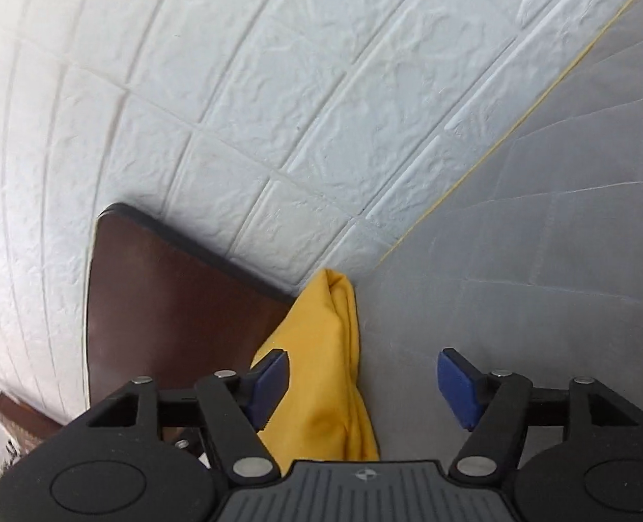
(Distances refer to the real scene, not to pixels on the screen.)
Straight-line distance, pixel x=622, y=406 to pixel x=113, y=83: 38 centimetres.
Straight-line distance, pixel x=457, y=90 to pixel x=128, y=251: 35 centimetres.
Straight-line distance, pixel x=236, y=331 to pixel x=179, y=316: 7 centimetres.
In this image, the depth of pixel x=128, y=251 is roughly 37 centimetres.
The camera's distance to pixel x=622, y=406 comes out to 6 centimetres.
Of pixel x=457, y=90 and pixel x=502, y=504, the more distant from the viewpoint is pixel x=457, y=90.
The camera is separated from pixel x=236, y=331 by 43 centimetres.
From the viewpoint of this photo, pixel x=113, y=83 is 27 centimetres away.
